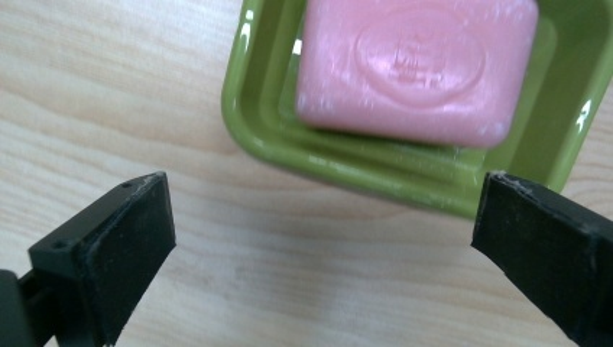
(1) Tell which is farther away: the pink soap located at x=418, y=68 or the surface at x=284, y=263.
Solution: surface at x=284, y=263
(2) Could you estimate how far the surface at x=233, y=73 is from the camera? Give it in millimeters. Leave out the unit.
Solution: 106
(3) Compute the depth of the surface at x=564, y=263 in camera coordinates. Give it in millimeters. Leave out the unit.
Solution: 62
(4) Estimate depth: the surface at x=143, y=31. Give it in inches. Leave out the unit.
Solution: 5.5
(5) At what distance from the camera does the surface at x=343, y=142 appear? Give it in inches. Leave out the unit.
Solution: 5.4
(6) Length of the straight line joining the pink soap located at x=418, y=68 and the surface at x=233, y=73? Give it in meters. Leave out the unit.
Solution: 0.060
